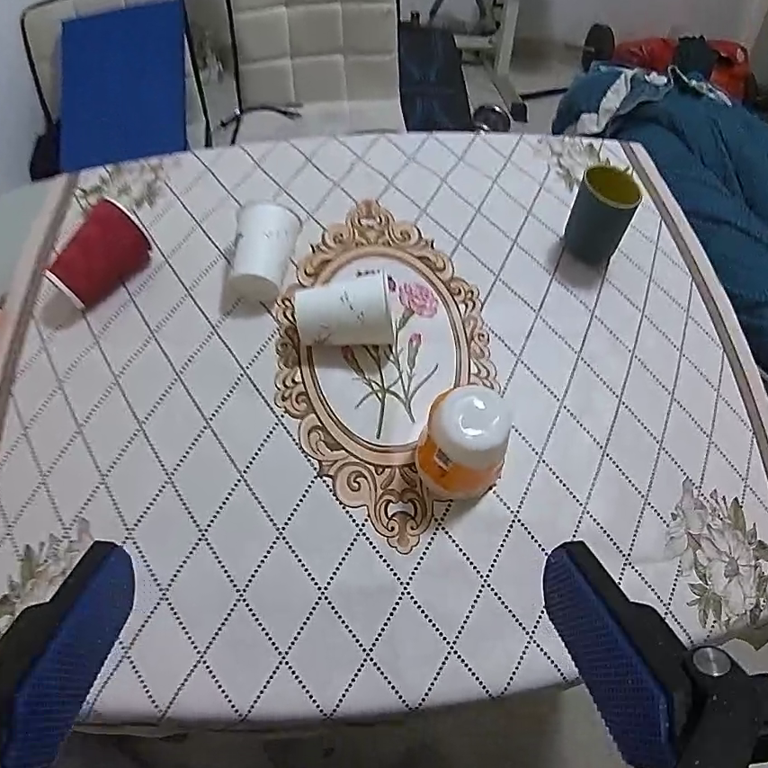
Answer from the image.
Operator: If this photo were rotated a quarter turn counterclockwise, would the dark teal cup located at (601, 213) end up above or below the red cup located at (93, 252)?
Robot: Above.
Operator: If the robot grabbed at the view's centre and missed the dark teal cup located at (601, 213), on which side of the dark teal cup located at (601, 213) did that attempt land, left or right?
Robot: Left.
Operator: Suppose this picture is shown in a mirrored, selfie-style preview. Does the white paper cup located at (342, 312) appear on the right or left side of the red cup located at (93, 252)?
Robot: Left.
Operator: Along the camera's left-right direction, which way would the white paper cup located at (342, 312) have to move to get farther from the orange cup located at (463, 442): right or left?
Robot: Left.
